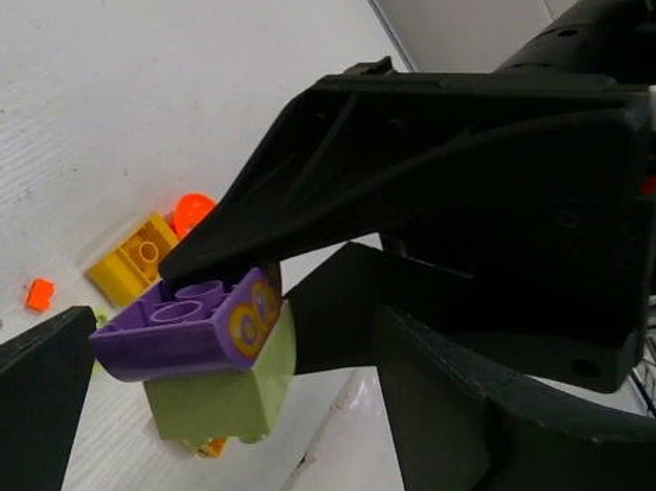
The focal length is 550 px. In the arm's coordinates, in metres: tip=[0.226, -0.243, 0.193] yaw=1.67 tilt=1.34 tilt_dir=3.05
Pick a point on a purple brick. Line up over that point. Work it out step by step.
Purple brick: at (209, 327)
Spot straight below the gripper: (230, 317)
Error right in the picture ≈ -0.020 m
Error up in the picture ≈ -0.010 m
Picture right, in the arm's axes = (cos(yaw), sin(yaw)) = (cos(1.67), sin(1.67)) = (-0.099, 0.995)
Picture up, in the arm's axes = (-sin(yaw), cos(yaw)) = (-0.995, -0.099)
Move = error right * picture right + error up * picture up = -0.020 * (-0.099, 0.995) + (-0.010) * (-0.995, -0.099) = (0.012, -0.019) m
New position = tip + move = (0.226, -0.243) + (0.012, -0.019) = (0.238, -0.262) m
Distance to move = sqrt(0.012^2 + (-0.019)^2) = 0.022 m
Lined up to begin with (within 0.02 m)? 0.022 >= 0.02, so no
